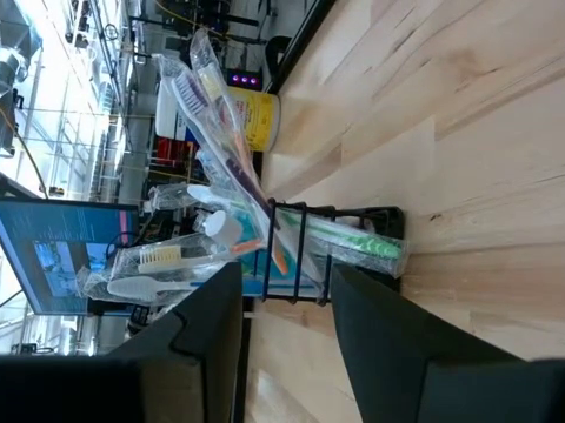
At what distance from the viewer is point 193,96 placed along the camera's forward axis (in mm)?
254

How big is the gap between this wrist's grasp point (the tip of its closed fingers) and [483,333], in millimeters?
157

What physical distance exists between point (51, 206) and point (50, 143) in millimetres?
3556

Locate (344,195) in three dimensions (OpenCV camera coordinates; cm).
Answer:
(6.3, -1.6, 40.2)

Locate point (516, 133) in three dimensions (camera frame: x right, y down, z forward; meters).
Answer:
(0.122, -0.041, 0.210)

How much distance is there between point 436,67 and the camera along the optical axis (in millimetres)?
280

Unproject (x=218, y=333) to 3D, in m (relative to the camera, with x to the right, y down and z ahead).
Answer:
(-0.012, 0.022, 0.069)

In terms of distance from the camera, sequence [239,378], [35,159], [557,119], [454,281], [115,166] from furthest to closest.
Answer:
[115,166]
[35,159]
[239,378]
[454,281]
[557,119]

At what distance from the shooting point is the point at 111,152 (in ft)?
14.694

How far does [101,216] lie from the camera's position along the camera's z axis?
1.083m

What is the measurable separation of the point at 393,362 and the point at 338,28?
0.471m

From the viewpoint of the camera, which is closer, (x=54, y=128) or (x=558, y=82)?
(x=558, y=82)

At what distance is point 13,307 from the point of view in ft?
11.704

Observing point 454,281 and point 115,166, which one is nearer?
point 454,281

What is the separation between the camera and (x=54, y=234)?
43.71 inches

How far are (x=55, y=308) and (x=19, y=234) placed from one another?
44.6cm

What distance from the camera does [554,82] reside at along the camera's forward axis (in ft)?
0.631

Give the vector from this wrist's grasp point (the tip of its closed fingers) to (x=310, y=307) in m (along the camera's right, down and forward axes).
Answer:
(0.030, 0.094, 0.345)

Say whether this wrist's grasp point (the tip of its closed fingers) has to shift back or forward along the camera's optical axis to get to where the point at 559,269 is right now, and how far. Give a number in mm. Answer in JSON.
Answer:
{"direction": "forward", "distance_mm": 70}

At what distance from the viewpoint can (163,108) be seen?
2.089 feet

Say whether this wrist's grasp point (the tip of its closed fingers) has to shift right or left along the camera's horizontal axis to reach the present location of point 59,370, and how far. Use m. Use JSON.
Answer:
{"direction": "left", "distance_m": 0.022}

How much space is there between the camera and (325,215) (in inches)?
11.23

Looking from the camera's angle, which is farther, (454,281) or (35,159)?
(35,159)

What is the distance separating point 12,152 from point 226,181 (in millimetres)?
4008

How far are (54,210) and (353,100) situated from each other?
97.4cm

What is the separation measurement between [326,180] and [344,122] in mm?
69

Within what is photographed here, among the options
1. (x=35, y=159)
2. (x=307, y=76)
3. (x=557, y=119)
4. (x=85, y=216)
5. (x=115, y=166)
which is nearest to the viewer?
(x=557, y=119)
